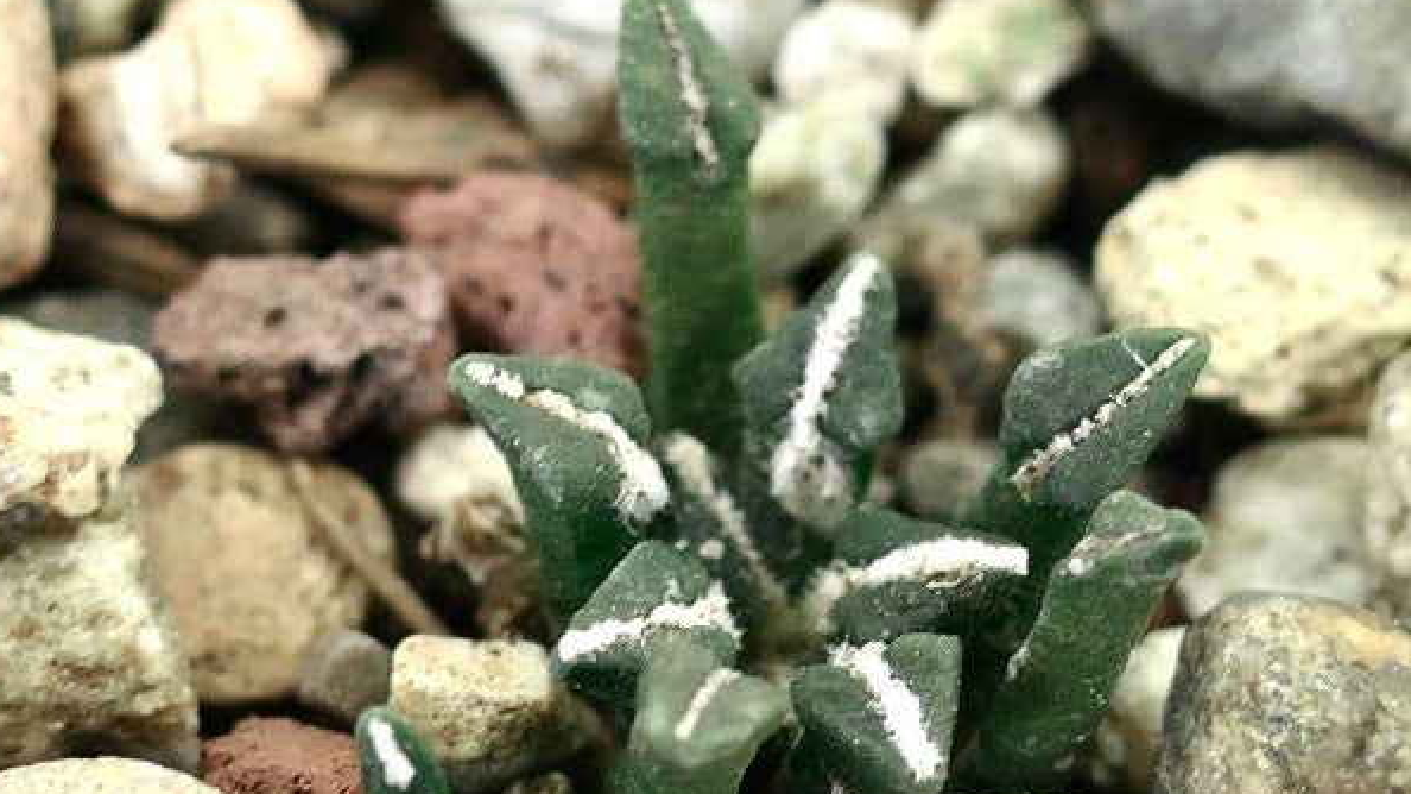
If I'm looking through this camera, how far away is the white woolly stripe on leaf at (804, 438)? 13.4 cm
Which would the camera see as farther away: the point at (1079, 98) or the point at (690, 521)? the point at (1079, 98)
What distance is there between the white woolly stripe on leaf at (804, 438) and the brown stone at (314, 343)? 2.4 cm
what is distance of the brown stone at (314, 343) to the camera 14.2 cm
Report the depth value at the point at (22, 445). 12.8 cm
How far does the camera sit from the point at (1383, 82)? 14.6 cm
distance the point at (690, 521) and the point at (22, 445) 2.9 cm
